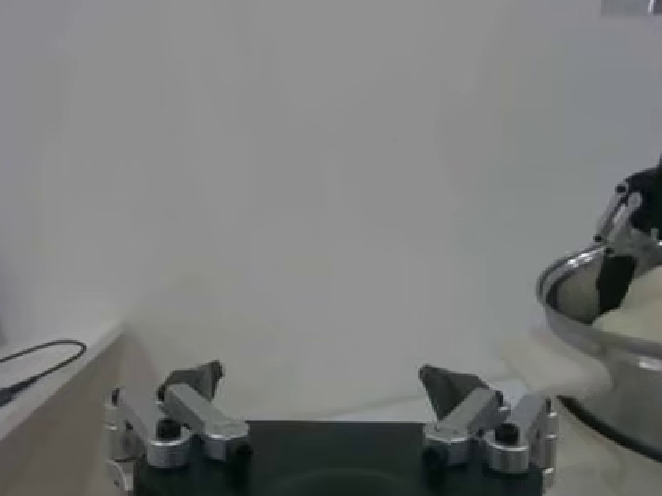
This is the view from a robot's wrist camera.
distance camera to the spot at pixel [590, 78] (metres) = 0.656
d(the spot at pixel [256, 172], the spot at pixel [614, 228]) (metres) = 0.453
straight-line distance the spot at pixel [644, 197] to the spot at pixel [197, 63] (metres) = 0.551
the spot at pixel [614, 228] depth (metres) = 0.363
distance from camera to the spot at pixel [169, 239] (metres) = 0.712
